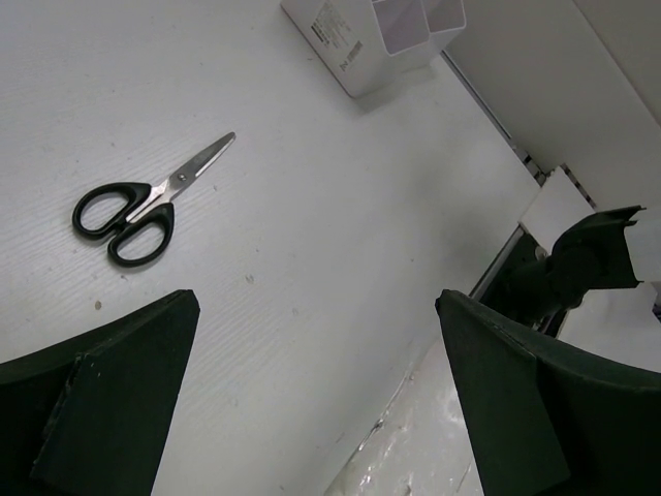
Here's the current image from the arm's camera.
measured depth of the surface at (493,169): 22 inches
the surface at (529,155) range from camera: 26 inches
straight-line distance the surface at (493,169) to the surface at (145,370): 22 inches
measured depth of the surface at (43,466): 3 inches
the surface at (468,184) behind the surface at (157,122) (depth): 7 inches
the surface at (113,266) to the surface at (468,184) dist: 17 inches
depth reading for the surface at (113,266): 11 inches
